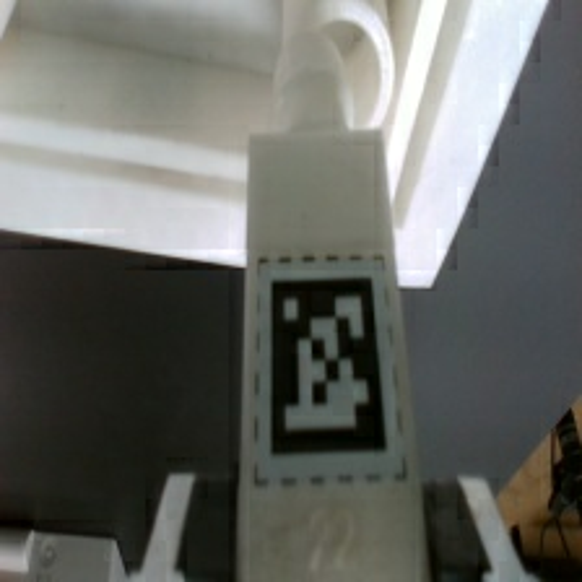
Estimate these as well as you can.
Input: Is the point at (37, 284) at less than 39 cm from the camera? Write 1 for yes and 0 for no.
Output: 1
Input: For this image, determine the depth of the point at (372, 154). Reply in plain English.
Output: About 8.0 cm.
Input: depth check: the point at (526, 336) vs the point at (471, 430), which is farther
Reply in plain English.
Output: The point at (471, 430) is farther.
Input: whats closer to the camera the point at (183, 315) or the point at (492, 154)
Reply in plain English.
Output: The point at (492, 154), I think.
Input: From the camera, how far is the point at (24, 126)? Reply in plain English.
Output: About 13.4 cm from the camera.
